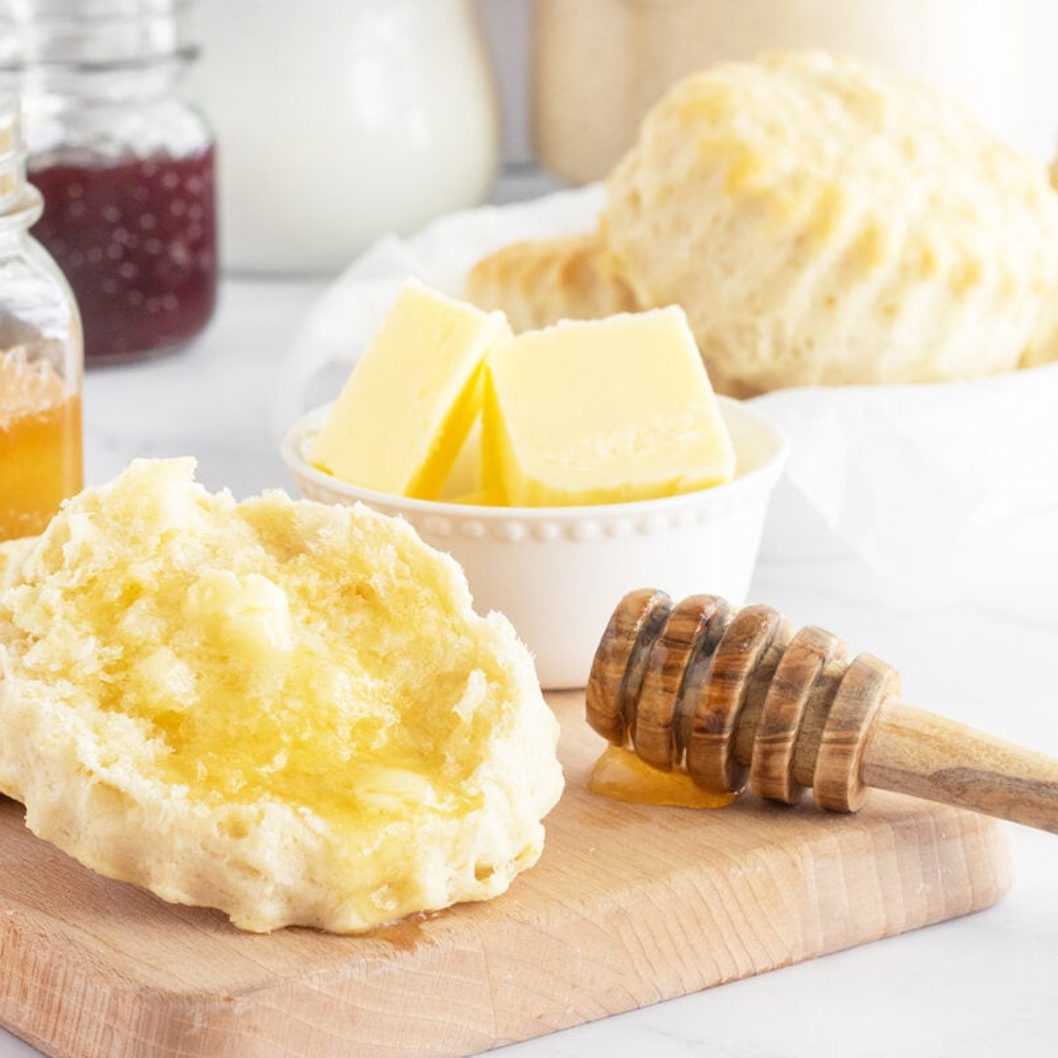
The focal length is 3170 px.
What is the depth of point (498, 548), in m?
0.522
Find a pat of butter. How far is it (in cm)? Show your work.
Pixel: (600, 415)
Edges: (483, 424), (715, 403)
Size in pixels = sqrt((715 - 483)^2 + (424 - 403)^2) = 233 px
Real size: about 3.8 cm
Depth = focal length * real size / size in pixels = 3170 * 3.8 / 233 = 51.7 cm
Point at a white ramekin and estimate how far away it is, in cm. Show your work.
Pixel: (587, 542)
Edges: (310, 499), (758, 542)
Size in pixels = sqrt((758 - 310)^2 + (542 - 499)^2) = 450 px
Real size: about 7.4 cm
Depth = focal length * real size / size in pixels = 3170 * 7.4 / 450 = 52.1 cm
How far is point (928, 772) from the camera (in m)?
0.468
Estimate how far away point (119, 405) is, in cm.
72.0
